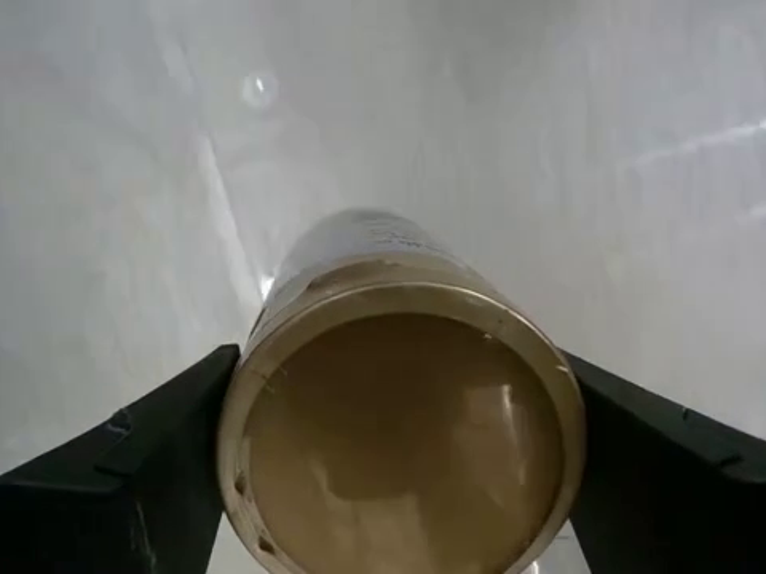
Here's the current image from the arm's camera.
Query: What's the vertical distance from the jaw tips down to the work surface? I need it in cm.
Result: Around 20.9 cm
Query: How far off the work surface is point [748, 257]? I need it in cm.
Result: Around 0.0 cm
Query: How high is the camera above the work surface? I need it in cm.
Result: Around 31.8 cm
